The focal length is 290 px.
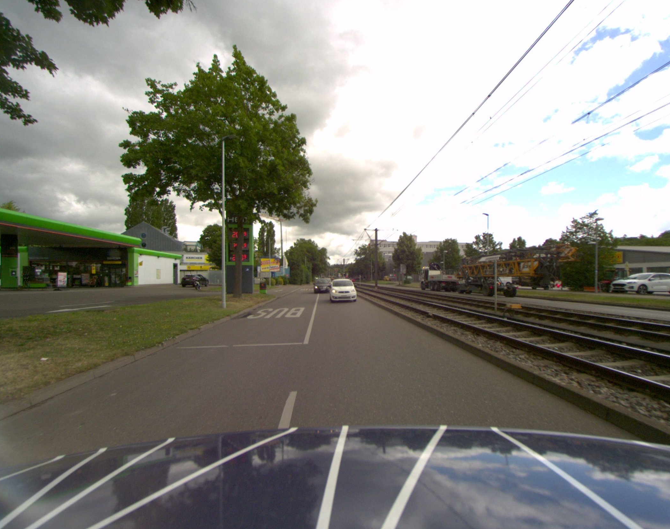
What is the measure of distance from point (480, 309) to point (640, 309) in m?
9.22

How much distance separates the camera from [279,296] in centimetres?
2708

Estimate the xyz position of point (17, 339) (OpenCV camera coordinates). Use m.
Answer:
(-6.61, 1.58, 6.24)

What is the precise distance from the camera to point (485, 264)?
24826 mm

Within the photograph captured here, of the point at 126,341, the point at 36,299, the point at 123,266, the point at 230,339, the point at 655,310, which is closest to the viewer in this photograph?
the point at 126,341

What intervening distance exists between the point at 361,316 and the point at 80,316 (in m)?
9.48

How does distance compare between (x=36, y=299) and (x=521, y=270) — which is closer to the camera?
(x=36, y=299)

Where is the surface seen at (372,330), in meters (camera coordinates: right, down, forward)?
(1.18, 2.05, 8.80)

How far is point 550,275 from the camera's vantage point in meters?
17.9

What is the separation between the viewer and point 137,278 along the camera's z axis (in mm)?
32907

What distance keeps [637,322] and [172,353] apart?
13.4 m

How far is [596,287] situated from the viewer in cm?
2364

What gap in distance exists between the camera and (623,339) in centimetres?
666

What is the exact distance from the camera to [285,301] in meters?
21.9

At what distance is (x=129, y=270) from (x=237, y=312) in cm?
2587

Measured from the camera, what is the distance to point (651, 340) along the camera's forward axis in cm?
610

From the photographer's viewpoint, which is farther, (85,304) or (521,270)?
(521,270)

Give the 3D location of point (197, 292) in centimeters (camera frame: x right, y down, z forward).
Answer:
(-1319, 274, 2843)

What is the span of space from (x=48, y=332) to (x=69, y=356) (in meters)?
1.97

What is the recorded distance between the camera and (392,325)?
957cm

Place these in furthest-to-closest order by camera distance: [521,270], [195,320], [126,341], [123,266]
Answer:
1. [123,266]
2. [521,270]
3. [195,320]
4. [126,341]

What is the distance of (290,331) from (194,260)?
183ft

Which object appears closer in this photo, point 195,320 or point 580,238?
point 195,320
